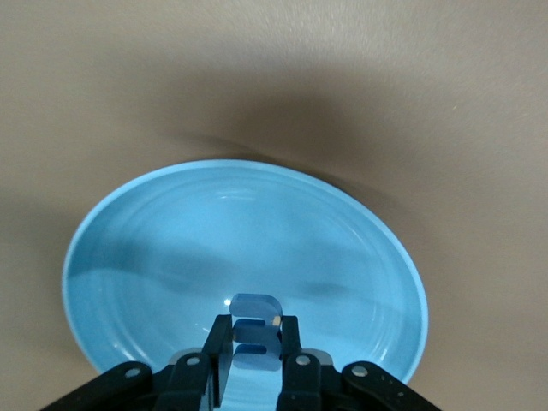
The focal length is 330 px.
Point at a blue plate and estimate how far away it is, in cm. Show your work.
Position in the image: (199, 233)
Edge pixels: (65, 262), (417, 274)
Size in the image = sqrt((417 - 65)**2 + (274 - 262)**2) = 352 px
Actual size ~ 17.4 cm
Distance from the camera = focal length * actual size / size in the image = 330 * 17.4 / 352 = 16.3 cm
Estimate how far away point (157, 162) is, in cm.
16.8
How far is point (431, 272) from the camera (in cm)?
18.6
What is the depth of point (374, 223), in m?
0.146
